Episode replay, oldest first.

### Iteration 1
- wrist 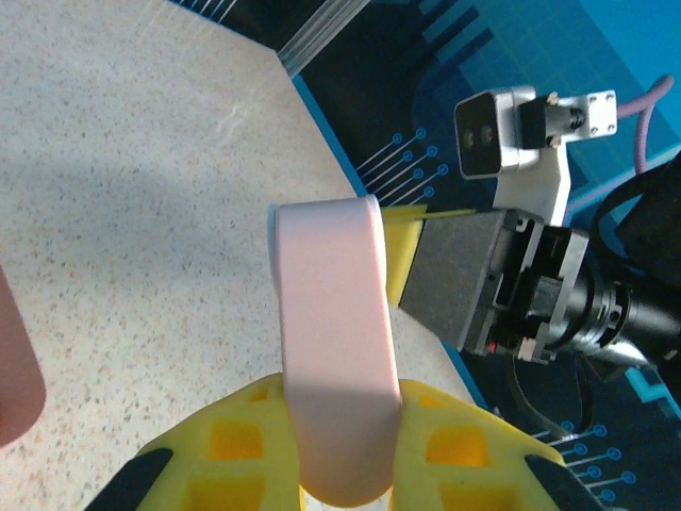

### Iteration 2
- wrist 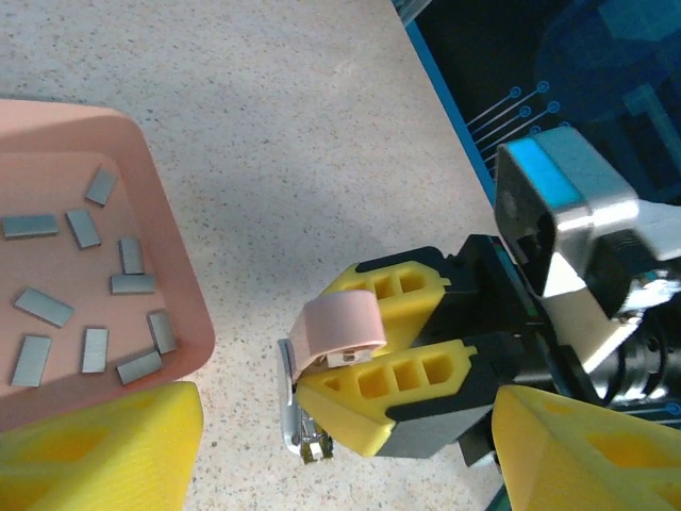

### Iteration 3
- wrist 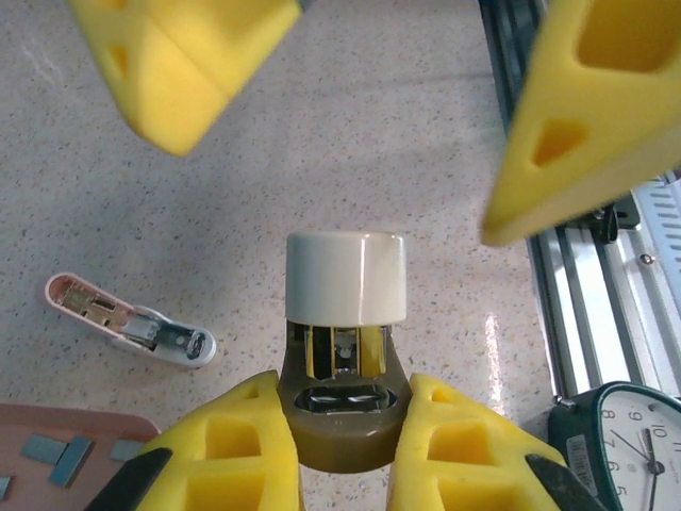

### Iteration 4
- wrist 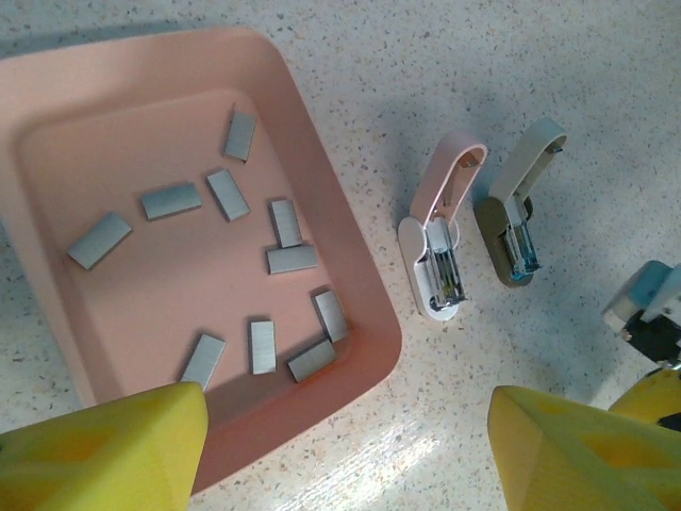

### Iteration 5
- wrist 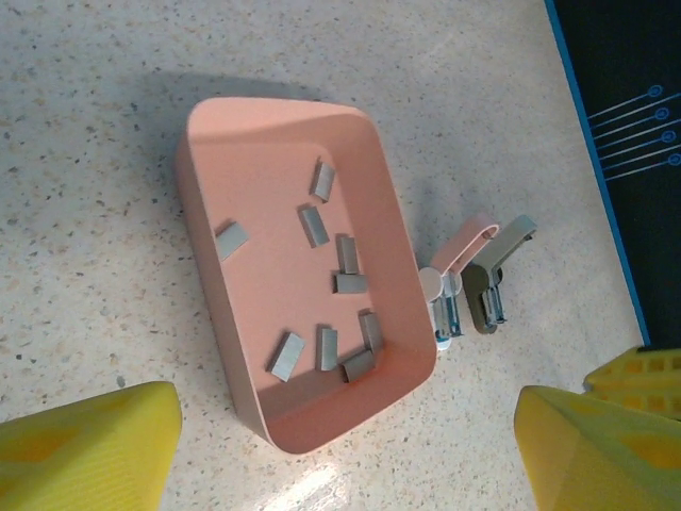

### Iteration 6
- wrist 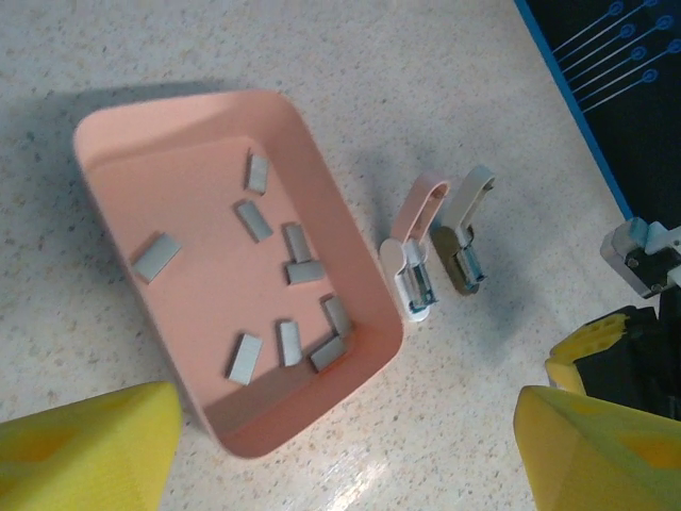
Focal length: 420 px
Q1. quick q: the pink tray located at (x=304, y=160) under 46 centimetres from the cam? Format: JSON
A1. {"result": true}

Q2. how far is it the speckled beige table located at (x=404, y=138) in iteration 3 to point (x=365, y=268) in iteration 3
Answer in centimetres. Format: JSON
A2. {"result_cm": 34.4}

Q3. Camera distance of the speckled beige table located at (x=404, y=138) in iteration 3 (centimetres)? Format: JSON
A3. {"result_cm": 40.1}

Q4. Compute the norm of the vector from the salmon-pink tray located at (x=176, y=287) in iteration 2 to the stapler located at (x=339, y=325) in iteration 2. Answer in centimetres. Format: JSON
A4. {"result_cm": 18.1}

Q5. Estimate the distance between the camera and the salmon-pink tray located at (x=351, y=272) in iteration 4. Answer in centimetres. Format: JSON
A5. {"result_cm": 21.4}

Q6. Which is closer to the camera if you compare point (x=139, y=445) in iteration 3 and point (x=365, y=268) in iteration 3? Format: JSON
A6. {"result": "point (x=365, y=268) in iteration 3"}

